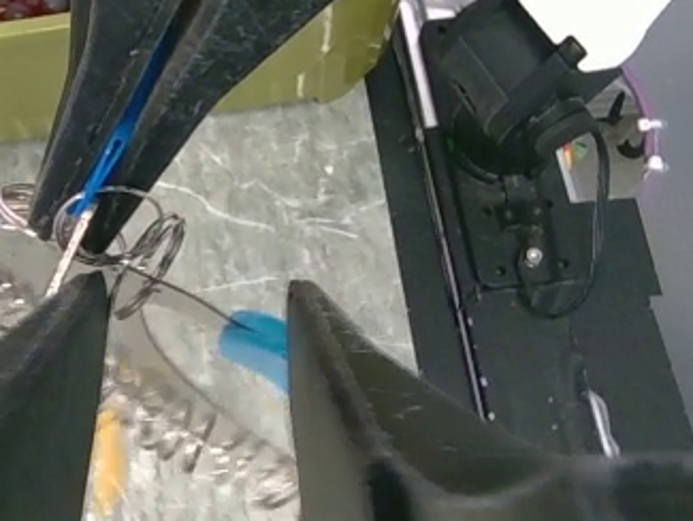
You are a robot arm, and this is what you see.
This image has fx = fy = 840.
The point at (617, 206) has a depth from the camera of 571 millimetres.
In camera coordinates, the point at (514, 180) has a depth of 560 millimetres.
Of the point at (689, 438) and the point at (457, 453), the shallower in depth is the point at (457, 453).
The z-distance from the camera to the point at (146, 101) is 126 millimetres.
Measured from the camera, the point at (410, 400) is 95 millimetres away.
Measured from the camera, the point at (412, 84) is 597 millimetres away.
Between the point at (410, 400) and the point at (146, 101), the distance is 63 millimetres.
